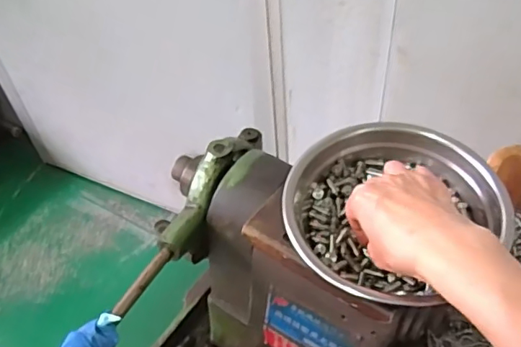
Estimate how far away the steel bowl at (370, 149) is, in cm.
43.2
